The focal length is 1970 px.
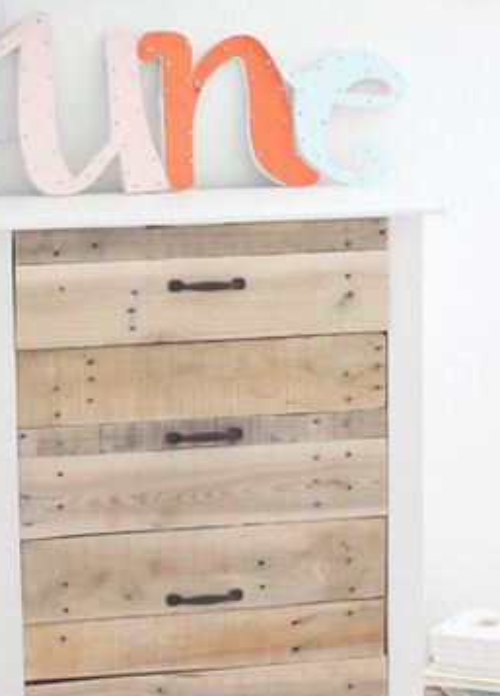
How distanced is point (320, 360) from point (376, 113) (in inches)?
22.9

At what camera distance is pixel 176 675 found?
9.88ft

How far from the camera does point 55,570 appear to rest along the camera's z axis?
9.68ft

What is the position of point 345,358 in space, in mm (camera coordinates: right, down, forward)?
(146, 16, 3034)

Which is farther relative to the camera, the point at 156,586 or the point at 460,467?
the point at 460,467

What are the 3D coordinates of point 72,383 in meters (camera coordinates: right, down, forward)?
(-0.26, 0.05, 2.93)

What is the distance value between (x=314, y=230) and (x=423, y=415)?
1.19 feet

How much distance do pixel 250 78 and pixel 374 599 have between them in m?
0.90

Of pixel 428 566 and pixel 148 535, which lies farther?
pixel 428 566

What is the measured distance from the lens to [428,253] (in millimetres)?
3470

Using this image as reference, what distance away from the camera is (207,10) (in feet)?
10.8

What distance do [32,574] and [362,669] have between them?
21.3 inches

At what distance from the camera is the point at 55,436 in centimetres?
293

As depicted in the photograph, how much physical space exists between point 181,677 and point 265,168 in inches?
34.2

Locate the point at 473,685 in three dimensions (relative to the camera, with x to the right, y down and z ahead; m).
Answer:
(0.37, 0.55, 3.29)

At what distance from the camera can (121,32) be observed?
3.24 m

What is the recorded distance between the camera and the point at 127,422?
295 cm

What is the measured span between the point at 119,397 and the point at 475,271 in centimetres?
84

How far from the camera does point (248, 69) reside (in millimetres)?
3317

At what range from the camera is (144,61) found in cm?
326
